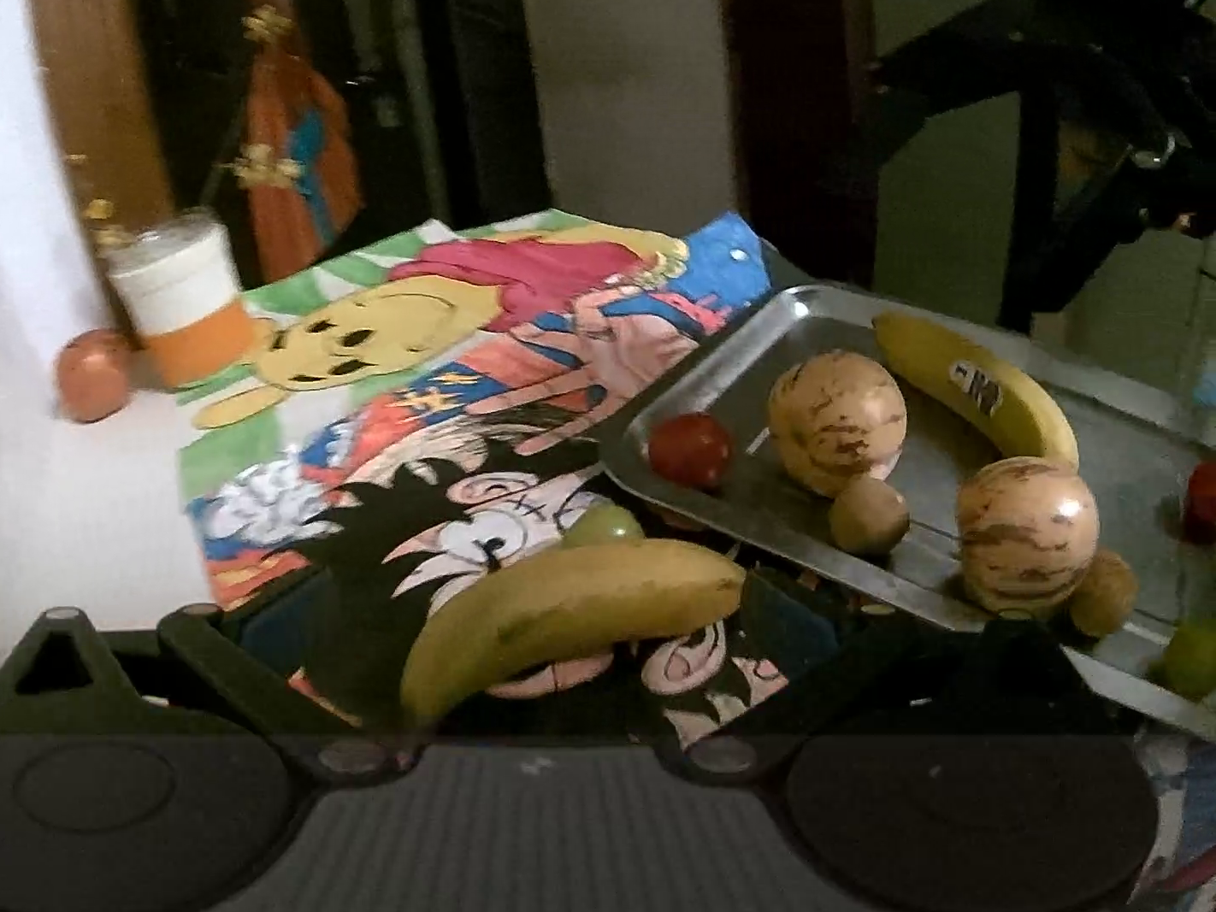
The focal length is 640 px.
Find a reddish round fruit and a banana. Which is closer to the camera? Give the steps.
Reddish round fruit: at (691, 448), depth ≈ 23.3 cm
Banana: at (567, 603), depth ≈ 16.9 cm
Comparison: 16.9 < 23.3
Answer: banana
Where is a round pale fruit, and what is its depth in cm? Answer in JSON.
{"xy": [838, 414], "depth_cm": 20.2}
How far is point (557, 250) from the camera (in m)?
0.50
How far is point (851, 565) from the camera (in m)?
0.18
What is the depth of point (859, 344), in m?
0.31
